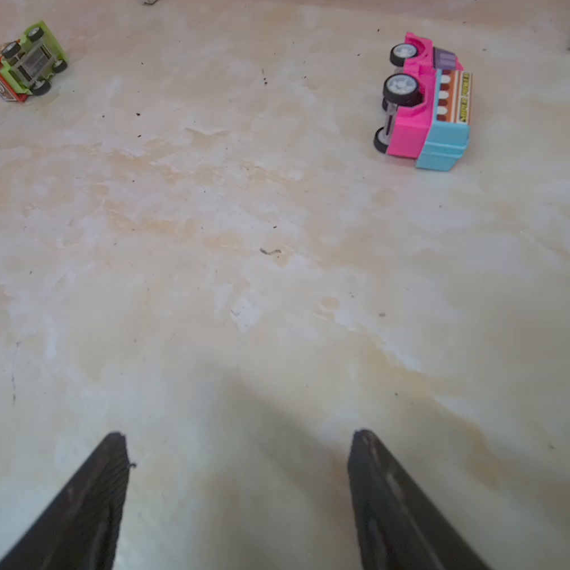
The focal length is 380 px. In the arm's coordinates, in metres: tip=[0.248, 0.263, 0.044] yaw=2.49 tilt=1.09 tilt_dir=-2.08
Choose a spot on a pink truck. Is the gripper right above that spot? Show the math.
Pink truck: at (429, 88)
Where the gripper would land: (261, 470)
Gap right in the image: about 0.077 m
Gap up in the image: about 0.120 m
Image right, in the arm's axes = (cos(yaw), sin(yaw)) = (cos(2.49), sin(2.49)) = (-0.795, 0.606)
Image up, in the arm's axes = (-sin(yaw), cos(yaw)) = (-0.606, -0.795)
Move = gap right * image right + gap up * image up = 0.077 * (-0.795, 0.606) + 0.120 * (-0.606, -0.795) = (-0.134, -0.049) m
Target = tip + move = (0.248, 0.263) + (-0.134, -0.049) = (0.114, 0.214) m
Length of the move = sqrt((-0.134)^2 + (-0.049)^2) = 0.143 m
Lined up (within 0.02 m)? 0.143 >= 0.02, so no
